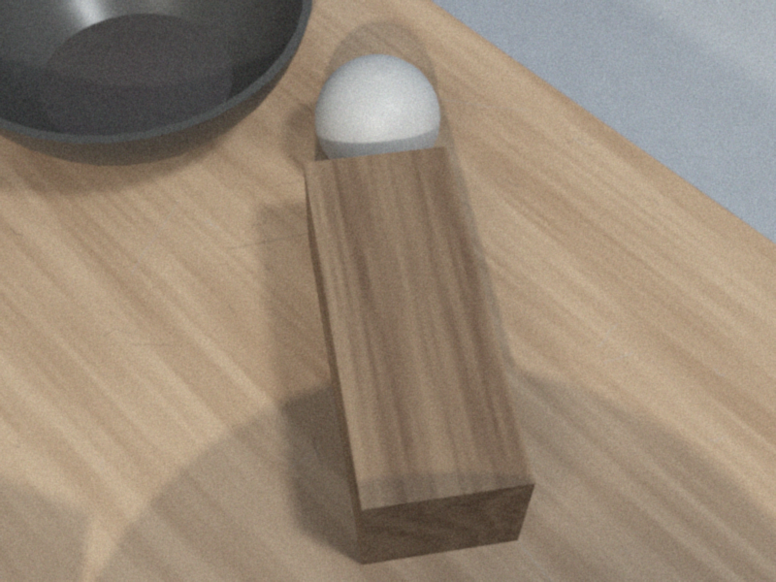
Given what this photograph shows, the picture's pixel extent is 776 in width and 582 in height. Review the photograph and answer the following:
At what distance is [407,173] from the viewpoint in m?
0.320

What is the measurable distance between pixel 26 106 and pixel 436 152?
0.143 meters

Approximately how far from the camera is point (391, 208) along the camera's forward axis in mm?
313

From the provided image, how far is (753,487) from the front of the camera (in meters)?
0.308

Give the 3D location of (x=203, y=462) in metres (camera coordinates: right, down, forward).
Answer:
(-0.051, 0.047, 0.309)

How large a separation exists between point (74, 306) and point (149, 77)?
0.304 feet

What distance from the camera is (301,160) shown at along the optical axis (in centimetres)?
37.0

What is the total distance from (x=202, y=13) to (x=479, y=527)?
21.5cm

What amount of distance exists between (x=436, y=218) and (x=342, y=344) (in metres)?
0.049

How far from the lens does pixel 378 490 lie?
10.46 inches

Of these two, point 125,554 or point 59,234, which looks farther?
point 59,234

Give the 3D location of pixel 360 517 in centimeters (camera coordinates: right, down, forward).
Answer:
(-0.7, 5.5, 27.2)

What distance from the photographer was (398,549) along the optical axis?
0.288 metres

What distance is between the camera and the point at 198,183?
1.194 feet

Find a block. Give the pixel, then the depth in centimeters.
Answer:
[413,358], 28.6 centimeters

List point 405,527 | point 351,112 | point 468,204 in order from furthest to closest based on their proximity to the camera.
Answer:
point 468,204
point 351,112
point 405,527

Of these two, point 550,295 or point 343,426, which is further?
point 550,295

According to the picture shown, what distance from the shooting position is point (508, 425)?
27.6cm
